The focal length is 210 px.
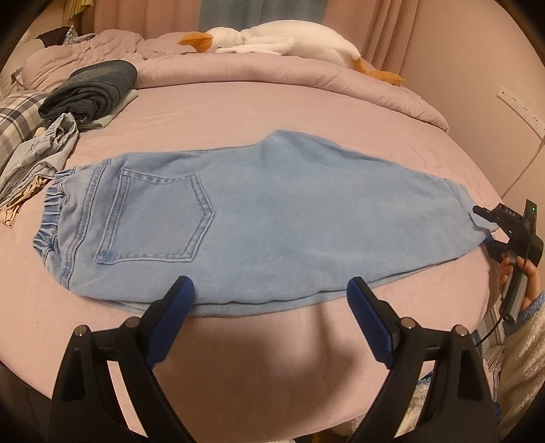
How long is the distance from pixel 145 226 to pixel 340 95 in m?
0.592

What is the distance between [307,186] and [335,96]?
1.451 feet

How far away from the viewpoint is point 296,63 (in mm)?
474

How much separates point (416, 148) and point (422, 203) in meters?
0.241

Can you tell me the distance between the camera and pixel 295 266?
0.156m

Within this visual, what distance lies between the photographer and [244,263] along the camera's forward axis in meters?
0.150

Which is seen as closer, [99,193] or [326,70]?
[99,193]

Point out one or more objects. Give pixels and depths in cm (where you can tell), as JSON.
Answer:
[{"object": "plush goose", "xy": [283, 41]}, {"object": "elastic waistband", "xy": [51, 218]}, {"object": "pants", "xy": [259, 218], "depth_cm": 17.8}, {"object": "pink bed", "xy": [273, 106], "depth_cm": 36.9}]

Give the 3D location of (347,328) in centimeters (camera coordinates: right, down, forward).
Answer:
(5.5, 8.1, 13.4)

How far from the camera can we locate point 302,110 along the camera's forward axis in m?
0.377

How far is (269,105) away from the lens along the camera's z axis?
1.209 feet

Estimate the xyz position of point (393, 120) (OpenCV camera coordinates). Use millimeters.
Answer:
(341, -288, 473)

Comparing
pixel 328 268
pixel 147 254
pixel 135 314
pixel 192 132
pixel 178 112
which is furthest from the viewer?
pixel 178 112

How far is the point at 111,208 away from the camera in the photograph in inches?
5.40

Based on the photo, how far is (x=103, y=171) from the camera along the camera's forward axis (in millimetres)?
132

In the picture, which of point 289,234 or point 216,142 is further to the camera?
point 216,142

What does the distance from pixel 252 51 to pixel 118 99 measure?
0.427m

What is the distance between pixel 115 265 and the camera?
0.121 metres
